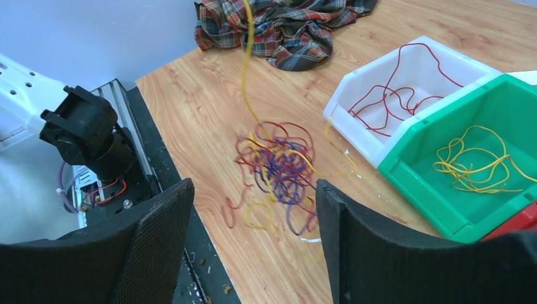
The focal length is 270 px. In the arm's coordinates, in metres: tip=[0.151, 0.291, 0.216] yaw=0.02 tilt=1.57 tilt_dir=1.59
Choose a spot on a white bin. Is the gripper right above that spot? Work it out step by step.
White bin: pixel (354, 142)
Where the gripper would land: (297, 284)
Error right in the image ≈ 0.093 m
Error up in the image ≈ 0.162 m
Image right, in the arm's axes = (cos(yaw), sin(yaw)) = (cos(0.02), sin(0.02)) = (1.000, 0.020)
Image up, in the arm's axes = (-sin(yaw), cos(yaw)) = (-0.020, 1.000)
Move = error right * image right + error up * image up = 0.093 * (1.000, 0.020) + 0.162 * (-0.020, 1.000) = (0.090, 0.164) m
Target = tip + move = (0.151, 0.291) + (0.090, 0.164) = (0.241, 0.455) m
Length of the move = sqrt(0.090^2 + 0.164^2) = 0.187 m
Lined up (within 0.02 m)? 0.187 >= 0.02, so no
